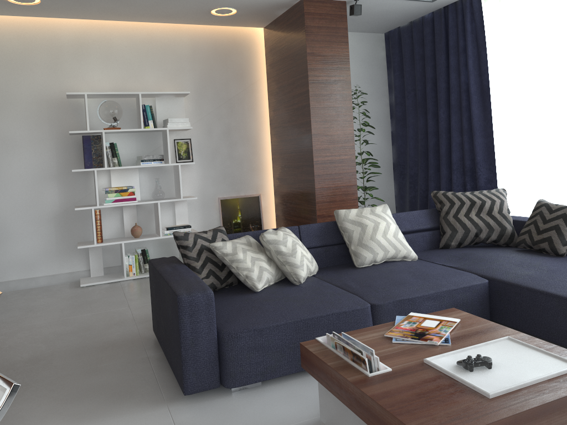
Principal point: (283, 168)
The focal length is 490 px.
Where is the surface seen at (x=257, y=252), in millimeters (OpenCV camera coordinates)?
(-162, 514, 3018)

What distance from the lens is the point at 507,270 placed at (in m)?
2.97

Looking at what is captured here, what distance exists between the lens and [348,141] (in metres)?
4.69

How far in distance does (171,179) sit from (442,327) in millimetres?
3708

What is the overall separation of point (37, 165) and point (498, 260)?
4.10 m

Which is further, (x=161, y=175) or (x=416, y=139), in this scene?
(x=416, y=139)

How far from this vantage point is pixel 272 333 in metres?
2.35

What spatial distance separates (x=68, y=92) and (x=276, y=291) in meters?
2.94

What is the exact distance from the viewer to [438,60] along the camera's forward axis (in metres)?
5.21

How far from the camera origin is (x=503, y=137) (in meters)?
4.64

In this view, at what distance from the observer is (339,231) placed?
11.6ft

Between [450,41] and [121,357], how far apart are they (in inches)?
166

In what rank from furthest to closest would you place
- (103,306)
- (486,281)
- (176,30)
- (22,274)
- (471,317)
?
1. (176,30)
2. (22,274)
3. (103,306)
4. (486,281)
5. (471,317)

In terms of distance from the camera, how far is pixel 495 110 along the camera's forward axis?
4720 mm

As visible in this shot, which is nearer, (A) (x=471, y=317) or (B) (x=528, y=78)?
(A) (x=471, y=317)

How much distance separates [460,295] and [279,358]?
1140 mm

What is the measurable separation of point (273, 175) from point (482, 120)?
7.34ft

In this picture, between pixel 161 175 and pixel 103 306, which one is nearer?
pixel 103 306

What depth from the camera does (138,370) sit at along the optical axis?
104 inches

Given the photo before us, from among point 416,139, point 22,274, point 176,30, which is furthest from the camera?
point 416,139

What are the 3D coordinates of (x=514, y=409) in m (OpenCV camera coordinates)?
(0.66, 0.68, 1.39)

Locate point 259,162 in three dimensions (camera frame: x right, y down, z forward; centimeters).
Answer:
(-27, -7, 558)

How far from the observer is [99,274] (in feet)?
16.0
